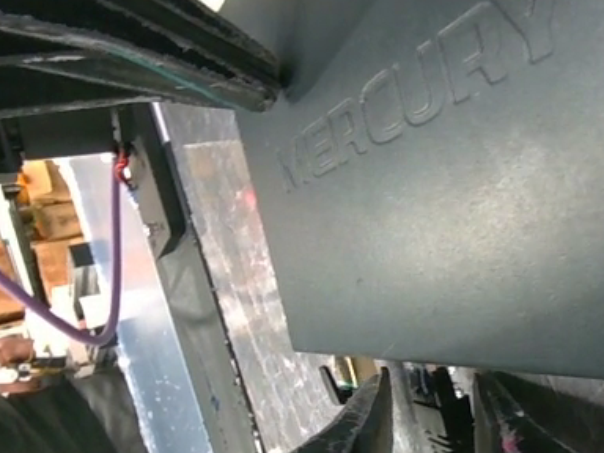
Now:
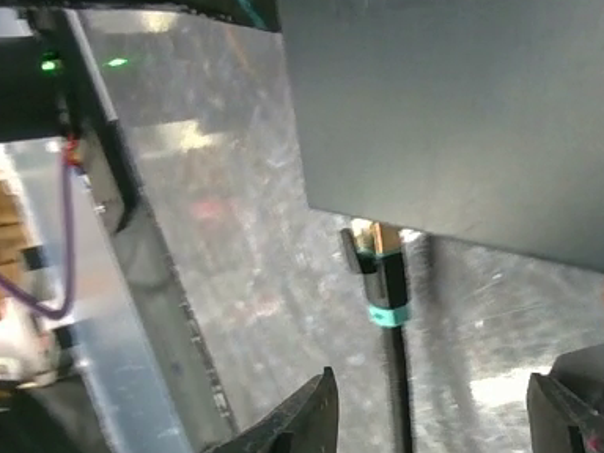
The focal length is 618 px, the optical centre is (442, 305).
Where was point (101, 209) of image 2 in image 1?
[147, 232]
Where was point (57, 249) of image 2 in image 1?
[104, 249]
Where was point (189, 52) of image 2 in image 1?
hidden
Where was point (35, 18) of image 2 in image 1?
hidden
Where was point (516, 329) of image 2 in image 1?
out of view
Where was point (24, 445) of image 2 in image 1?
[60, 438]
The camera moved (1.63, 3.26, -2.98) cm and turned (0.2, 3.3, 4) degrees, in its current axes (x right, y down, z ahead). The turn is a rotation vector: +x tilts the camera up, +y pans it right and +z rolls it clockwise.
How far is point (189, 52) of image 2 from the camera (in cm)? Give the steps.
In image 1: hidden, so can't triangulate
Depth by eye: about 25.6 cm
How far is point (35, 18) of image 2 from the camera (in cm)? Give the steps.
In image 1: hidden, so can't triangulate
Depth by eye: about 39.9 cm
